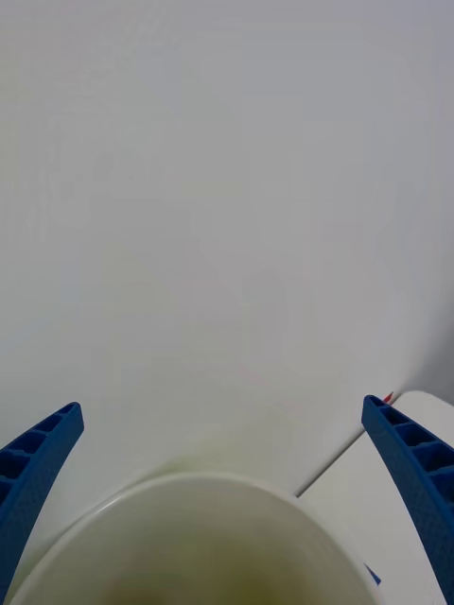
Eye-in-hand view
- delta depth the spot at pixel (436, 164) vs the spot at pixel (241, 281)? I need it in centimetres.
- About 12.6 centimeters.
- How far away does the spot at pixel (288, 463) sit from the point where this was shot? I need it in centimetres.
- About 41.5 centimeters.
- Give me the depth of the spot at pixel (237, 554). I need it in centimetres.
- About 28.0 centimeters.
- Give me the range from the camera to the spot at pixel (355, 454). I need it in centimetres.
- About 53.6 centimeters.
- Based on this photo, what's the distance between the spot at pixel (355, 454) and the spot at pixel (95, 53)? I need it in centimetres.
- About 55.6 centimeters.
